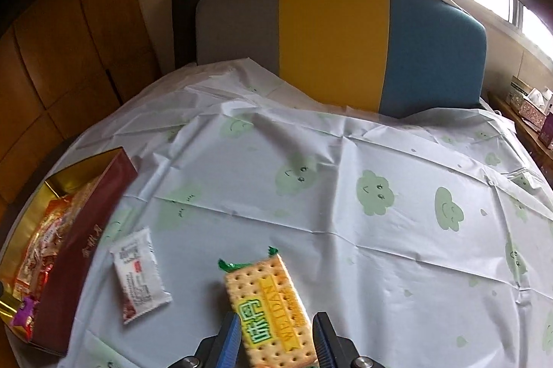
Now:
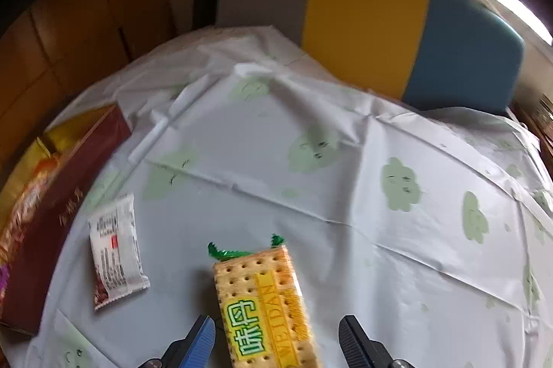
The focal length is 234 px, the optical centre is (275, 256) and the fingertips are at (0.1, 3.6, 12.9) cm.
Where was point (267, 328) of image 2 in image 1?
[272, 319]
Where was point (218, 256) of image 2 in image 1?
[227, 268]
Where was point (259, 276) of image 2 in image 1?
[261, 280]
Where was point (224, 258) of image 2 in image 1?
[232, 269]
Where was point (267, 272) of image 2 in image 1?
[267, 276]
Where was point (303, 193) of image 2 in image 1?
[291, 212]
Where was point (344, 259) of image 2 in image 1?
[330, 261]
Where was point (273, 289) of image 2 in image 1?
[273, 289]
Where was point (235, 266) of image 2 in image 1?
[242, 275]
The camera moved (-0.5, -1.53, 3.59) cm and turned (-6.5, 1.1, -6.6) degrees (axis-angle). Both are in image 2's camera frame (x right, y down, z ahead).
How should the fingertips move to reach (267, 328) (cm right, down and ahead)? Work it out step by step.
In image 1: (272, 319)
Lens distortion: small
Without the rotation = (272, 319) rotated by (6.5, -1.1, 6.6) degrees = (262, 290)
Shift in y = 290 − 328 = -38 px
Pixels from centre = 290 − 256 = 34 px
Depth = (focal length × move down − pixels from centre × move ahead) ÷ shift = (234 × (-1.53) − 34 × 3.59) ÷ (-38) = (-358.02 − 122.06) ÷ (-38) = -480.08 ÷ (-38) = 12.6 cm
Right of the camera = (x − centre x) × depth ÷ focal length = (267 − 275) × 12.6 ÷ 234 = -0.4 cm
Down from the camera = (y − centre y) × depth ÷ focal length = (328 − 256) × 12.6 ÷ 234 = 3.9 cm
From the fingertips = (right, down, depth) − fingertips = (-0.4, 3.9, 12.6) − (0.1, 3.6, 12.9) = (-0.5, 0.3, -0.3) cm
Is that point where the fingertips would close? yes
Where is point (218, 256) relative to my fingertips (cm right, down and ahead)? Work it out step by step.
In image 1: (227, 268)
Lens distortion: small
Without the rotation = (227, 268) rotated by (6.5, -1.1, 6.6) degrees = (223, 236)
Shift in y = 236 − 256 = -20 px
Pixels from centre = 236 − 256 = -20 px
Depth = (focal length × move down − pixels from centre × move ahead) ÷ shift = (234 × (-1.53) − (-20) × 3.59) ÷ (-20) = (-358.02 − (-71.8)) ÷ (-20) = -286.22 ÷ (-20) = 14.3 cm
Right of the camera = (x − centre x) × depth ÷ focal length = (218 − 275) × 14.3 ÷ 234 = -3.5 cm
Down from the camera = (y − centre y) × depth ÷ focal length = (256 − 256) × 14.3 ÷ 234 = 0.0 cm
From the fingertips = (right, down, depth) − fingertips = (-3.5, 0.0, 14.3) − (0.1, 3.6, 12.9) = (-3.6, -3.6, 1.4) cm
Is that point where the fingertips would close? no
